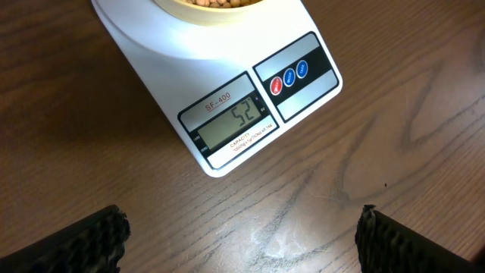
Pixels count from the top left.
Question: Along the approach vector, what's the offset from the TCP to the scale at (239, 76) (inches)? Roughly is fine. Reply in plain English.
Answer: Looking down the gripper's axis, the fingertips are behind the scale at (239, 76) by 5 inches.

